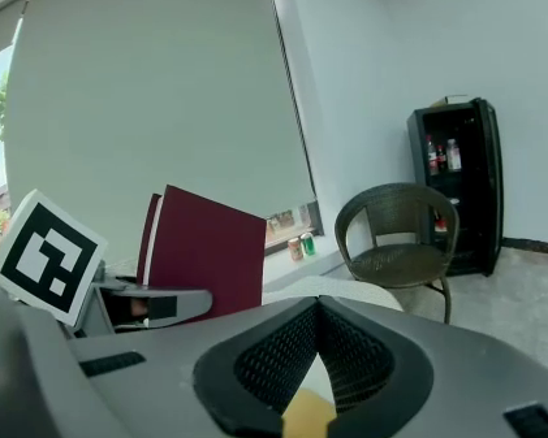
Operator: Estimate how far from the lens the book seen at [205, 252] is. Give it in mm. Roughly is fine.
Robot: 219mm
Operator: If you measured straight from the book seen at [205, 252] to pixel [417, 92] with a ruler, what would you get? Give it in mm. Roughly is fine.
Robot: 1872mm
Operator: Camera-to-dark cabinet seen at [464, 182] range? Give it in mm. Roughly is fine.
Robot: 800mm
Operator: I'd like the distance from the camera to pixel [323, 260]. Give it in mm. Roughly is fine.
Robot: 1007mm
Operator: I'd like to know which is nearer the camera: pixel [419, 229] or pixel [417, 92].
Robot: Pixel [419, 229]
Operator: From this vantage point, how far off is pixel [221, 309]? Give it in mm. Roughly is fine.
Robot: 222mm
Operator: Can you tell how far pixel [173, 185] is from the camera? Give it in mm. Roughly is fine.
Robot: 932mm
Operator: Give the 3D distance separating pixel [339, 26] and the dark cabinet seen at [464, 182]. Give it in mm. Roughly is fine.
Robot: 1266mm
